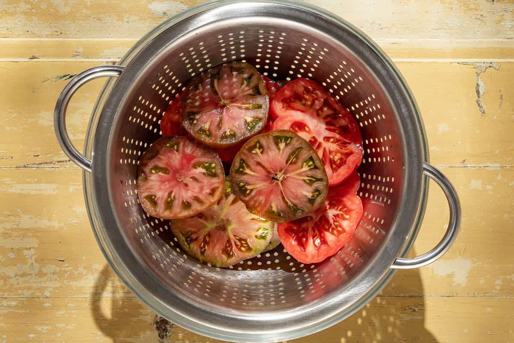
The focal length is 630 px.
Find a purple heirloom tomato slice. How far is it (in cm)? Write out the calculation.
Location: (223, 232)
Endpoints: (174, 234), (274, 229)
Size in the image = sqrt((274 - 174)^2 + (234 - 229)^2) = 100 px
Physical size ≈ 7.8 cm
Depth = focal length * physical size / size in the image = 630 * 7.8 / 100 = 49.1 cm
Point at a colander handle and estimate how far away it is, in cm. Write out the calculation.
Location: (64, 107)
Endpoints: (64, 152), (91, 68)
Size in the image = sqrt((91 - 64)^2 + (152 - 68)^2) = 88 px
Physical size ≈ 6.0 cm
Depth = focal length * physical size / size in the image = 630 * 6.0 / 88 = 43.0 cm
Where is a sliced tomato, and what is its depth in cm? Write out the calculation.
Location: (321, 126)
Endpoints: (285, 85), (355, 168)
Size in the image = sqrt((355 - 285)^2 + (168 - 85)^2) = 109 px
Physical size ≈ 8.3 cm
Depth = focal length * physical size / size in the image = 630 * 8.3 / 109 = 48.0 cm
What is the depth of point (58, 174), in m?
0.54
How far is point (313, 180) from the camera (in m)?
0.45
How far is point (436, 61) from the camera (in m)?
0.55
